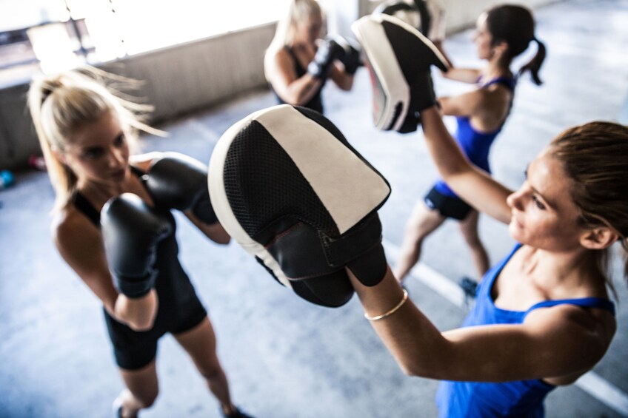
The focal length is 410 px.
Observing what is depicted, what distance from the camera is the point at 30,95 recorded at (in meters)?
1.45

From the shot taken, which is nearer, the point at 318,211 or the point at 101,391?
the point at 318,211

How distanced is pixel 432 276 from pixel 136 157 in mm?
2018

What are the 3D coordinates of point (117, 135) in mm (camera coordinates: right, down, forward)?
(-695, -262, 1449)

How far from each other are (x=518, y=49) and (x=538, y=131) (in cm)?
270

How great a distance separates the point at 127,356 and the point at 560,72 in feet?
22.0

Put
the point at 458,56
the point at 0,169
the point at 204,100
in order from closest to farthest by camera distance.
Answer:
the point at 0,169
the point at 204,100
the point at 458,56

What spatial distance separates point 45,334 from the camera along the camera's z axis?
256cm

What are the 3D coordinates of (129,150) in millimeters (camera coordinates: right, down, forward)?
(-689, -218, 1530)

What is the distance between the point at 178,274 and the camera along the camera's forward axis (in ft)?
5.39

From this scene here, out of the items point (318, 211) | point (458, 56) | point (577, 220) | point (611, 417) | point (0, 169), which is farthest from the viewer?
point (458, 56)

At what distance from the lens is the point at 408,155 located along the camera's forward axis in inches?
166

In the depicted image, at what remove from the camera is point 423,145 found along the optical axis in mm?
4457

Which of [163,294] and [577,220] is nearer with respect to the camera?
[577,220]

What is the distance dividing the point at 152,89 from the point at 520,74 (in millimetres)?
4187

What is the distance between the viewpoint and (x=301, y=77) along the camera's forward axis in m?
2.97

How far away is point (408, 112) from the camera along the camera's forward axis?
1305 millimetres

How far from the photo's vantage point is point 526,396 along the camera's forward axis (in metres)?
1.08

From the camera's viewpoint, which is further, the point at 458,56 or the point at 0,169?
the point at 458,56

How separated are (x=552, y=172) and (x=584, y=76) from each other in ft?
20.1

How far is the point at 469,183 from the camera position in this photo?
4.44ft

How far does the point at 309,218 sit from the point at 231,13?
580 centimetres

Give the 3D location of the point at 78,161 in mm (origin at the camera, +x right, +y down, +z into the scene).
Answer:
(-811, -163, 1415)
